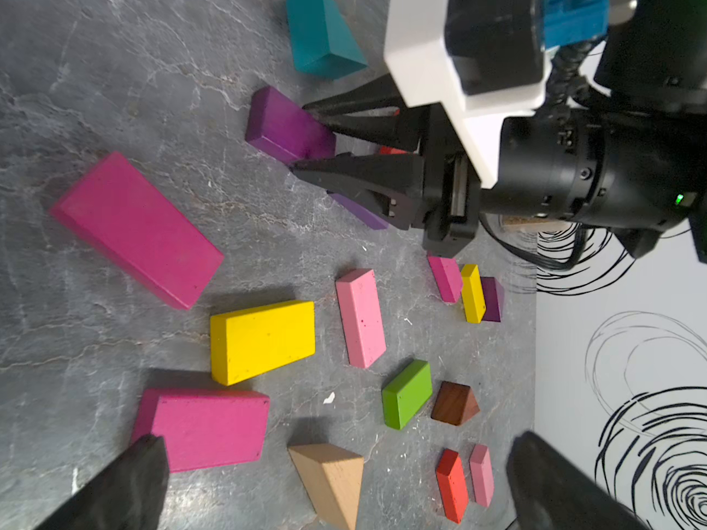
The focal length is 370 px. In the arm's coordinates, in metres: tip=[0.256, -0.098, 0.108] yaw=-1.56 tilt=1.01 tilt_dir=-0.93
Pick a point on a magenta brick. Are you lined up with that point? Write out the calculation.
Magenta brick: at (111, 208)
Spot straight below the gripper: (149, 375)
Offset right in the image ≈ -0.022 m
Offset up in the image ≈ 0.064 m
Image right, in the arm's axes = (cos(yaw), sin(yaw)) = (cos(-1.56), sin(-1.56)) = (0.011, -1.000)
Image up, in the arm's axes = (-sin(yaw), cos(yaw)) = (1.000, 0.011)
Move = offset right * image right + offset up * image up = -0.022 * (0.011, -1.000) + 0.064 * (1.000, 0.011) = (0.064, 0.023) m
Target = tip + move = (0.256, -0.098) + (0.064, 0.023) = (0.320, -0.075) m
Distance to move = sqrt(0.064^2 + 0.023^2) = 0.068 m
Lined up (within 0.02 m)? 0.068 >= 0.02, so no
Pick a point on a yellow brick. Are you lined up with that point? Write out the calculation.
Yellow brick: at (260, 338)
Spot straight below the gripper: (149, 375)
Offset right in the image ≈ 0.047 m
Offset up in the image ≈ 0.009 m
Image right, in the arm's axes = (cos(yaw), sin(yaw)) = (cos(-1.56), sin(-1.56)) = (0.011, -1.000)
Image up, in the arm's axes = (-sin(yaw), cos(yaw)) = (1.000, 0.011)
Move = offset right * image right + offset up * image up = 0.047 * (0.011, -1.000) + 0.009 * (1.000, 0.011) = (0.010, -0.047) m
Target = tip + move = (0.256, -0.098) + (0.010, -0.047) = (0.266, -0.145) m
Distance to move = sqrt(0.010^2 + (-0.047)^2) = 0.048 m
Lined up (within 0.02 m)? 0.048 >= 0.02, so no
